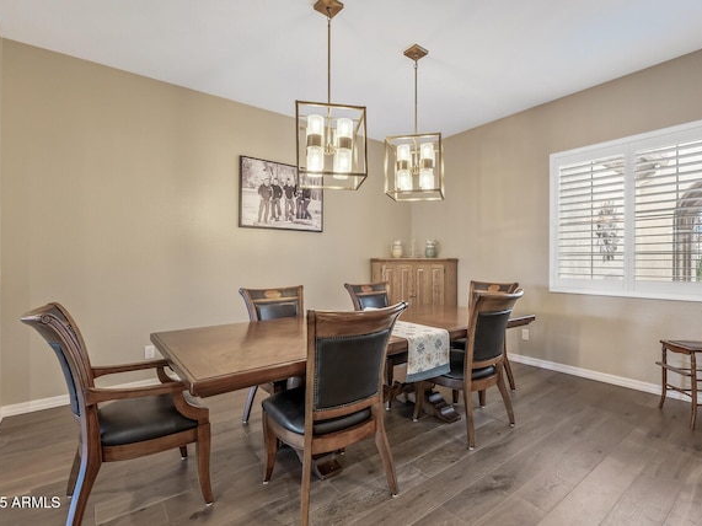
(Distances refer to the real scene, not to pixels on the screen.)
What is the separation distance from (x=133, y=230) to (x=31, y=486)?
2004mm

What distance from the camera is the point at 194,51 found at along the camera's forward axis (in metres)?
2.99

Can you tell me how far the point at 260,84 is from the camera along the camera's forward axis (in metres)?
3.52

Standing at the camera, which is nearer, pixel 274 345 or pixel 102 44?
pixel 274 345

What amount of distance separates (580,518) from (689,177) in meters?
2.83

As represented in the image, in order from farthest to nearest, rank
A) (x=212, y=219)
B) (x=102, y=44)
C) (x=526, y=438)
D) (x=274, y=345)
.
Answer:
(x=212, y=219) → (x=102, y=44) → (x=526, y=438) → (x=274, y=345)

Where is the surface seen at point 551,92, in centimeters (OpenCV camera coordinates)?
(200, -169, 358)

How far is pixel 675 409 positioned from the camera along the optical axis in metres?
2.75

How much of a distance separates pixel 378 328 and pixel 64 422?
2618 mm

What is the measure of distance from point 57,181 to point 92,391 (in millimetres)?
2315

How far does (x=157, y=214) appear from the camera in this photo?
11.4 ft

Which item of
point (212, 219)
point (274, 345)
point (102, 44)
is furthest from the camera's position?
point (212, 219)

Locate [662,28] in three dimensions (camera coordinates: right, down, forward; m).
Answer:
(2.24, -1.69, 2.56)

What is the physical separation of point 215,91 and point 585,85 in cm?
357

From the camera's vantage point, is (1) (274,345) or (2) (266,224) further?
(2) (266,224)

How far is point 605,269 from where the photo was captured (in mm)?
3427

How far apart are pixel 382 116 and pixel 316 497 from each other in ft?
12.5

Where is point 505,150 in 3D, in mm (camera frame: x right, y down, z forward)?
(1814, -1314, 4230)

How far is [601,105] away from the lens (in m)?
3.42

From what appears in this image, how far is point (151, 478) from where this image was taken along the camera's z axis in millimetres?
2032

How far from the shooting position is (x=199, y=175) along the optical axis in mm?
3676

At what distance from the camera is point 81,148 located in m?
3.14
